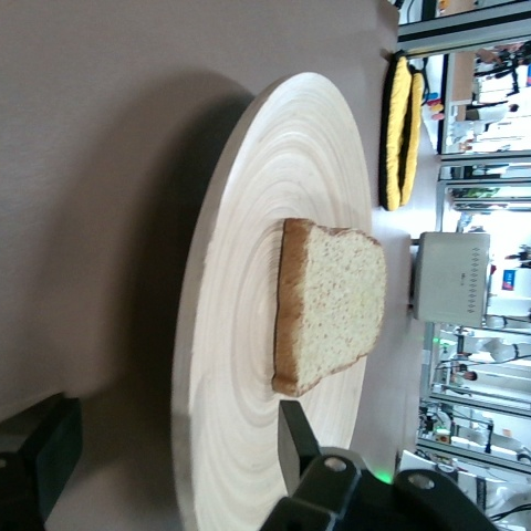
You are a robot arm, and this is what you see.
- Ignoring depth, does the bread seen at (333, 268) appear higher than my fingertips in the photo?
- Yes.
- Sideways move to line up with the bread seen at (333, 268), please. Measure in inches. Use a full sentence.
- I need to move sideways to line up with the bread seen at (333, 268), and the move is 4 inches right.
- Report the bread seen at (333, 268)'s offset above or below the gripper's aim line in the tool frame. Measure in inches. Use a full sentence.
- The TCP, moving up or down in the tool frame to center on the bread seen at (333, 268), needs to go 2 inches up.
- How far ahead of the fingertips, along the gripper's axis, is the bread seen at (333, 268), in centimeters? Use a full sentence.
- Ignoring sideways offset, the bread seen at (333, 268) is ahead of the fingertips along the approach axis by 15 centimeters.
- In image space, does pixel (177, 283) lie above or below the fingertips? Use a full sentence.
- Pixel (177, 283) appears above the fingertips in the photo.
